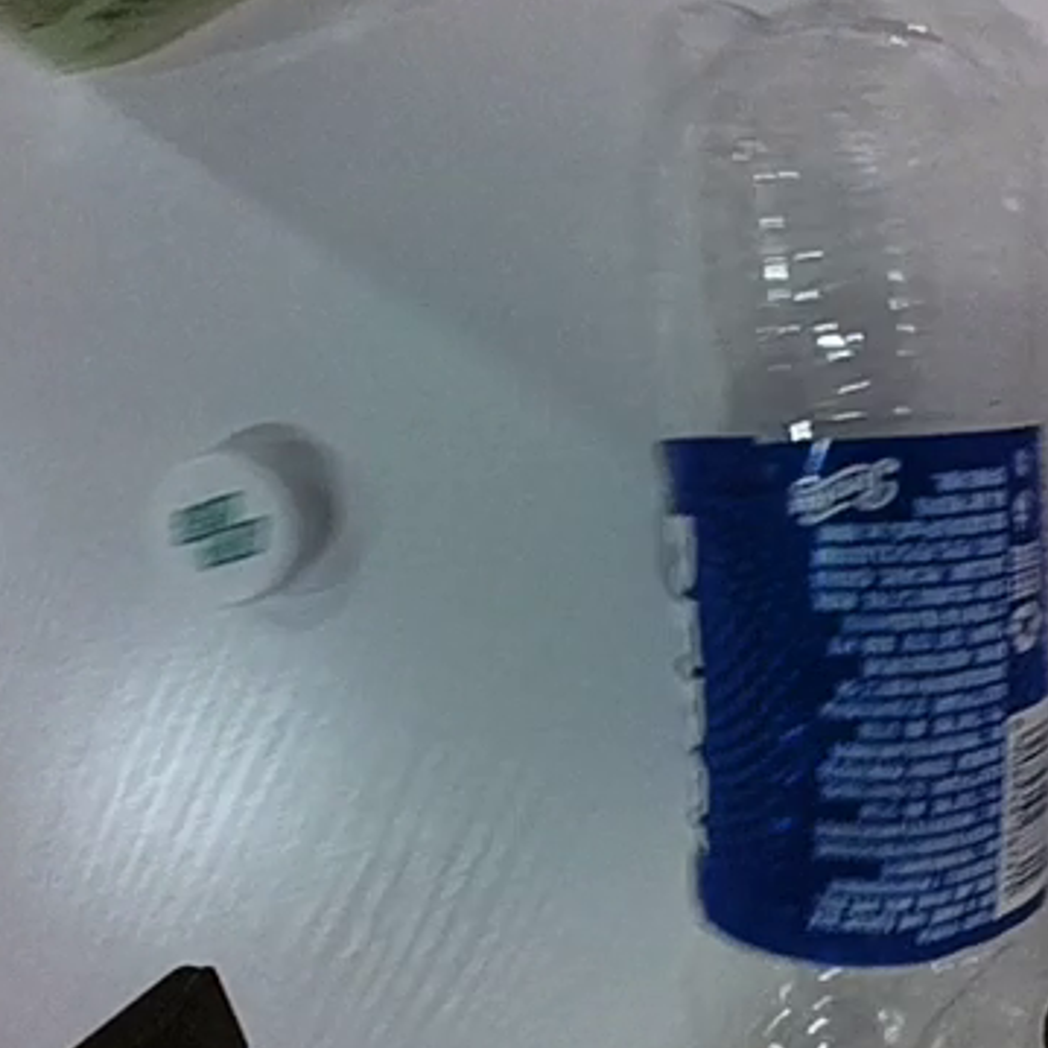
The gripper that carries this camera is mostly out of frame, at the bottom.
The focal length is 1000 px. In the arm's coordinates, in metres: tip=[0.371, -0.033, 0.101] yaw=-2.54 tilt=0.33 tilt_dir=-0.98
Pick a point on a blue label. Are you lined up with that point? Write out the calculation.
Blue label: at (856, 576)
Where the gripper would land: (637, 746)
Gap right in the picture ≈ 0.028 m
Gap up in the picture ≈ 0.043 m
Picture right, in the arm's axes = (cos(yaw), sin(yaw)) = (cos(-2.54), sin(-2.54)) = (-0.824, -0.566)
Picture up, in the arm's axes = (-sin(yaw), cos(yaw)) = (0.566, -0.824)
Move = gap right * picture right + gap up * picture up = 0.028 * (-0.824, -0.566) + 0.043 * (0.566, -0.824) = (0.001, -0.051) m
Goal = tip + move = (0.371, -0.033) + (0.001, -0.051) = (0.372, -0.084) m
Distance to move = sqrt(0.001^2 + (-0.051)^2) = 0.051 m
Lined up (within 0.02 m)? 0.051 >= 0.02, so no
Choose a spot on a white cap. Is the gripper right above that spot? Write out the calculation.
White cap: at (240, 512)
Where the gripper would land: (637, 746)
Gap right in the picture ≈ -0.076 m
Gap up in the picture ≈ 0.048 m
Picture right, in the arm's axes = (cos(yaw), sin(yaw)) = (cos(-2.54), sin(-2.54)) = (-0.824, -0.566)
Picture up, in the arm's axes = (-sin(yaw), cos(yaw)) = (0.566, -0.824)
Move = gap right * picture right + gap up * picture up = -0.076 * (-0.824, -0.566) + 0.048 * (0.566, -0.824) = (0.090, 0.003) m
Goal = tip + move = (0.371, -0.033) + (0.090, 0.003) = (0.461, -0.030) m
Distance to move = sqrt(0.090^2 + 0.003^2) = 0.090 m
Lined up (within 0.02 m)? 0.090 >= 0.02, so no
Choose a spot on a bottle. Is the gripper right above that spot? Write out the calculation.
Bottle: at (865, 232)
Where the gripper would land: (637, 746)
Gap right in the picture ≈ 0.045 m
Gap up in the picture ≈ 0.098 m
Picture right, in the arm's axes = (cos(yaw), sin(yaw)) = (cos(-2.54), sin(-2.54)) = (-0.824, -0.566)
Picture up, in the arm's axes = (-sin(yaw), cos(yaw)) = (0.566, -0.824)
Move = gap right * picture right + gap up * picture up = 0.045 * (-0.824, -0.566) + 0.098 * (0.566, -0.824) = (0.018, -0.106) m
Goal = tip + move = (0.371, -0.033) + (0.018, -0.106) = (0.389, -0.139) m
Distance to move = sqrt(0.018^2 + (-0.106)^2) = 0.108 m
Lined up (within 0.02 m)? 0.108 >= 0.02, so no
